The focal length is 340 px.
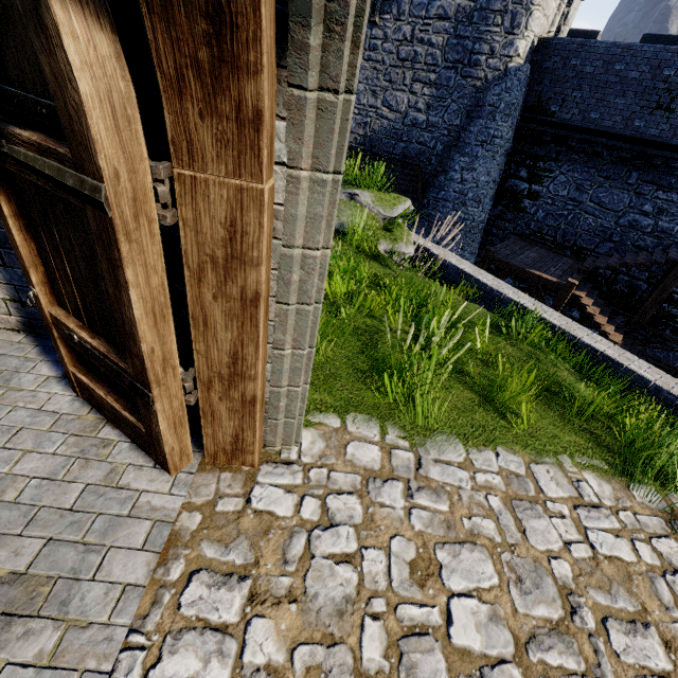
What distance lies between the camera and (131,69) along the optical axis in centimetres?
141

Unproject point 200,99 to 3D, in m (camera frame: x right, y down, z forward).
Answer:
(-0.53, -0.91, 1.29)

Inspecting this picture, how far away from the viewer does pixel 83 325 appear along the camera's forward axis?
2355mm

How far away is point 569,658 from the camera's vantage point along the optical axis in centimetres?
212

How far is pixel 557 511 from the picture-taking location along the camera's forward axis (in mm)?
2947

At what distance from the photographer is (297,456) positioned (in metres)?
2.93

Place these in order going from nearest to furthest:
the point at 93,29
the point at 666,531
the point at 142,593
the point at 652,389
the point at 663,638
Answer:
the point at 93,29 → the point at 142,593 → the point at 663,638 → the point at 666,531 → the point at 652,389

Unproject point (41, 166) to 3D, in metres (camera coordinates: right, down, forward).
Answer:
(-1.33, -0.77, 1.52)

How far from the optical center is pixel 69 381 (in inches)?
115

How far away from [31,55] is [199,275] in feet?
3.40

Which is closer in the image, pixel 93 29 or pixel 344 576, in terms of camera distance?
pixel 93 29

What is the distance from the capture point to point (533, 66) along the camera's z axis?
1380 cm

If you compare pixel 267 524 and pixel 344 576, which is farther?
pixel 267 524

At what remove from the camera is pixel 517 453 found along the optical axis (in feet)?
11.1

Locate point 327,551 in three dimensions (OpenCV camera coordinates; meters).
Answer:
(-0.08, 1.49, 2.37)

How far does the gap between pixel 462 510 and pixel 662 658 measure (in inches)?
55.3

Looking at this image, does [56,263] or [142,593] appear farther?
[56,263]

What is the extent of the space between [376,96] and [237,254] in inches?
715

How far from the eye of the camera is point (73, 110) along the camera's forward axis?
124cm

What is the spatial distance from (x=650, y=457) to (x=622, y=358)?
240 centimetres

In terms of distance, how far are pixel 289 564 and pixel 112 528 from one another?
120 centimetres

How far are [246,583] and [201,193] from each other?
229 cm

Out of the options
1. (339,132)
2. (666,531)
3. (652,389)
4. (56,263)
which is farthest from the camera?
(652,389)
